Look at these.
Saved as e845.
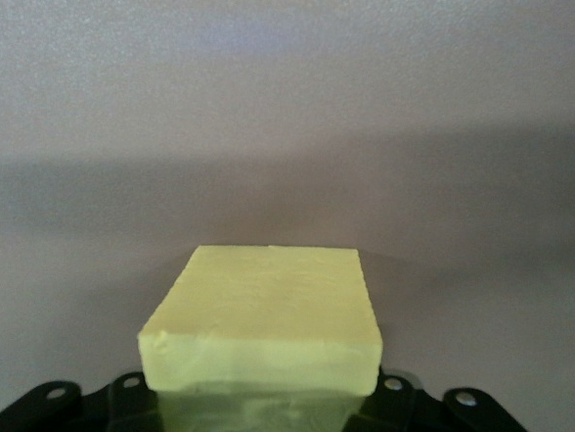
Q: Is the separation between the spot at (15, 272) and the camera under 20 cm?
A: yes
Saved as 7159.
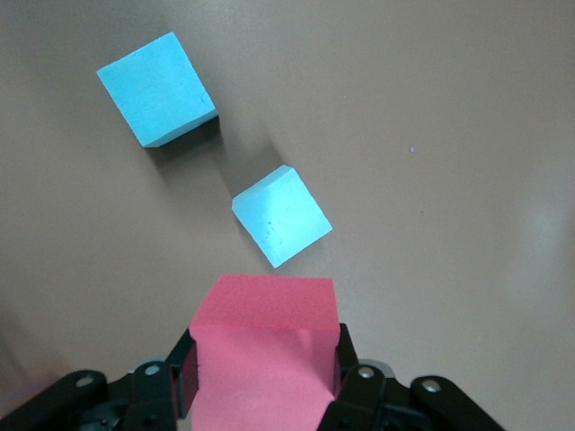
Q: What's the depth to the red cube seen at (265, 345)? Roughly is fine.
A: approximately 13 cm
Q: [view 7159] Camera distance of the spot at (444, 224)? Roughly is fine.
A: approximately 37 cm
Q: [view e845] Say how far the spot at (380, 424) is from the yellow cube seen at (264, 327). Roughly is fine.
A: approximately 4 cm
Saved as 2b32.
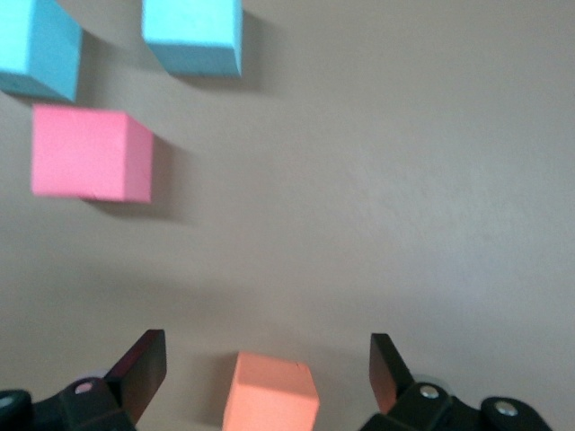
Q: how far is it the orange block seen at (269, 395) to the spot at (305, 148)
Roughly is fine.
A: approximately 20 cm
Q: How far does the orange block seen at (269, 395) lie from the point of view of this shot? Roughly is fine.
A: approximately 25 cm
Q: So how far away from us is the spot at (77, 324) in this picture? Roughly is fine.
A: approximately 29 cm
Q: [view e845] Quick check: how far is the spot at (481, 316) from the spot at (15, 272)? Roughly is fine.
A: approximately 19 cm
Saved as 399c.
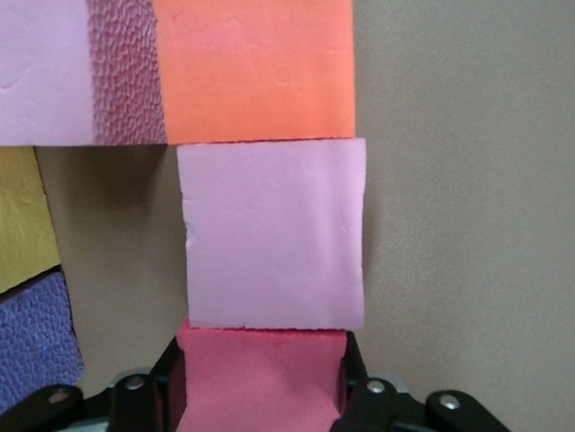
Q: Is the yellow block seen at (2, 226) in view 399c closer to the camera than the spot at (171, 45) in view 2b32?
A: yes
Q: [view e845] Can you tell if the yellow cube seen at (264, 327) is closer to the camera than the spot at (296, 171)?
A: yes
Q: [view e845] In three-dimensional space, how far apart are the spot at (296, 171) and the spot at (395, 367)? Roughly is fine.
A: approximately 10 cm
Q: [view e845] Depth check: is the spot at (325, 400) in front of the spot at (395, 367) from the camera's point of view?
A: yes
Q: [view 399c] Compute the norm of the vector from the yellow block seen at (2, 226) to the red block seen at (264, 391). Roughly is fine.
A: approximately 13 cm
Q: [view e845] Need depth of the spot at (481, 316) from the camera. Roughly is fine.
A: approximately 16 cm
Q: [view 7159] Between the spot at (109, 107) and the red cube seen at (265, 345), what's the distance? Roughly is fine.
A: approximately 26 cm
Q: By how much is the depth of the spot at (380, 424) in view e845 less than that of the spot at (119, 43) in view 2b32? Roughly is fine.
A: 20 cm
